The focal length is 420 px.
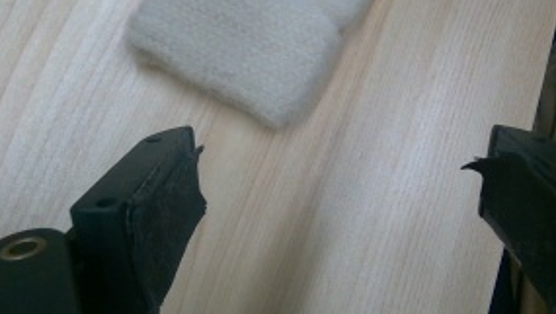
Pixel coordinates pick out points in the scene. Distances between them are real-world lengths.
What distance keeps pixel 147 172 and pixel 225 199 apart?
8.6 centimetres

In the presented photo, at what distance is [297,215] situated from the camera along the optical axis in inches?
6.82

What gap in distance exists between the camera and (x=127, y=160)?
0.304 feet

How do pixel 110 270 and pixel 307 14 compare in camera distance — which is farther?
pixel 307 14

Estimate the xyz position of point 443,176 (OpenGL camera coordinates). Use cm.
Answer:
(7.4, -0.9, -18.2)

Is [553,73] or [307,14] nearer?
[307,14]

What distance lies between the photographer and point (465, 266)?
0.572 feet

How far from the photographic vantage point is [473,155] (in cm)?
18.6

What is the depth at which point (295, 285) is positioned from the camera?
6.58 inches

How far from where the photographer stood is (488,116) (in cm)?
19.1

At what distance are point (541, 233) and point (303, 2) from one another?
0.133m

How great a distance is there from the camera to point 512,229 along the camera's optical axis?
91mm

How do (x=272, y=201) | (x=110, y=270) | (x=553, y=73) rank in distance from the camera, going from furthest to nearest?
1. (x=553, y=73)
2. (x=272, y=201)
3. (x=110, y=270)

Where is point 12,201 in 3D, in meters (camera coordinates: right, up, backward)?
(-0.099, -0.017, -0.166)

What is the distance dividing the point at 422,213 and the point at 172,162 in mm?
121

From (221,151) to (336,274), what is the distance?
0.225ft

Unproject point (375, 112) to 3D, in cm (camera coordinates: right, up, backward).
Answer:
(4.4, 2.0, -18.6)

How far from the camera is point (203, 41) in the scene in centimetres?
16.9

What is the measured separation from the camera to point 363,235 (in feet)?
0.570

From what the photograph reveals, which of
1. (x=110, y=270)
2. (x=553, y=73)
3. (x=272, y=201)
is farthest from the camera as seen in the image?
(x=553, y=73)

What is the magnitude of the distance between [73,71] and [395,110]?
0.446 feet

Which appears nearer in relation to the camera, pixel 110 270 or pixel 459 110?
pixel 110 270
